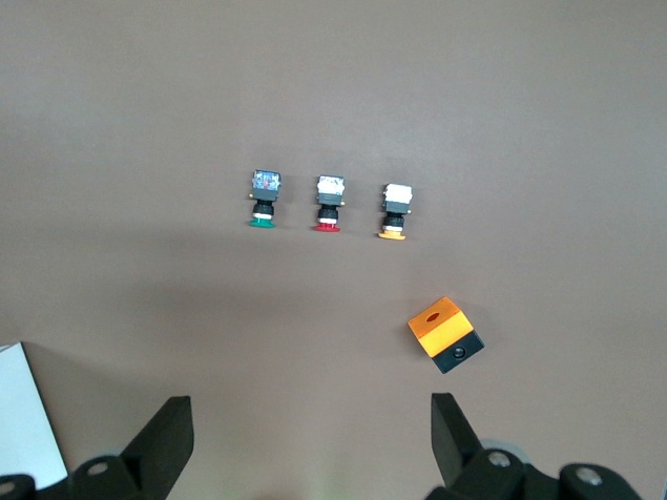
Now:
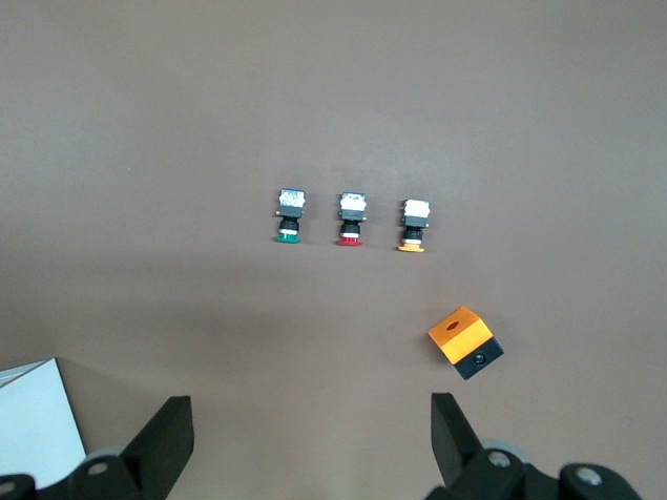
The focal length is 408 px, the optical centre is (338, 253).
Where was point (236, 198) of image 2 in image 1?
[208, 178]
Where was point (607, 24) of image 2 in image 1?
out of view
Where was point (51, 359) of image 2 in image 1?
[17, 343]
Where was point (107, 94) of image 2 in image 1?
[69, 63]
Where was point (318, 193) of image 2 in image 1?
[295, 175]
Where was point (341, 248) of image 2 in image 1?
[318, 234]
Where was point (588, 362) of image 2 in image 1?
[573, 357]
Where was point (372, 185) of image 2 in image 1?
[352, 168]
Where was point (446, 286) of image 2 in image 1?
[428, 275]
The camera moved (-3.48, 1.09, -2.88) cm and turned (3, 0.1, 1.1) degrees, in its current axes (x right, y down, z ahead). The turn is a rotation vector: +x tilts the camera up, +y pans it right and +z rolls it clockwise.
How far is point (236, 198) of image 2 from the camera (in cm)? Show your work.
In image 1: (208, 178)
Lens distortion: small
With the camera's turn undone = (208, 178) rotated by (-3, -0.1, -1.1) degrees = (207, 202)
Parallax in x = 207 − 236 = -29 px
Pixels from centre = 207 − 338 = -131 px
Depth = (focal length × move right − pixels from centre × move ahead) ÷ parallax = (408 × (-3.48) − (-131) × (-2.88)) ÷ (-29) = (-1419.84 − 377.28) ÷ (-29) = -1797.12 ÷ (-29) = 62.0 cm
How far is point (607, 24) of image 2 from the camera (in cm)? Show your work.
In image 1: out of view, so can't triangulate
Depth ≈ 60.2 cm
